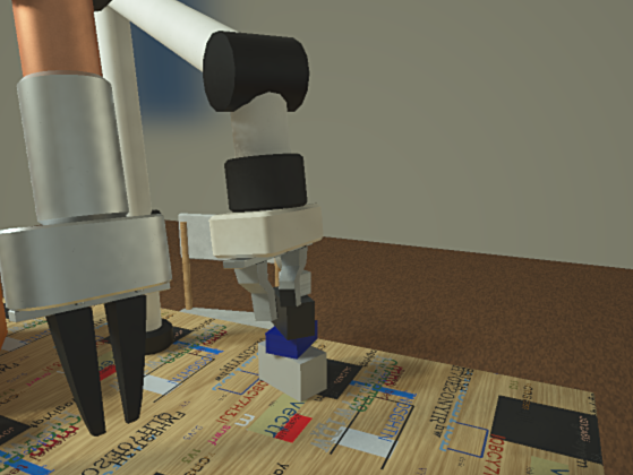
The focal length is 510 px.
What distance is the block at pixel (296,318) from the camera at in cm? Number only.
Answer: 67.1
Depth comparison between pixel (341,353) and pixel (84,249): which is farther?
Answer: pixel (341,353)
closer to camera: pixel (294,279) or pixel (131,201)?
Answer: pixel (294,279)
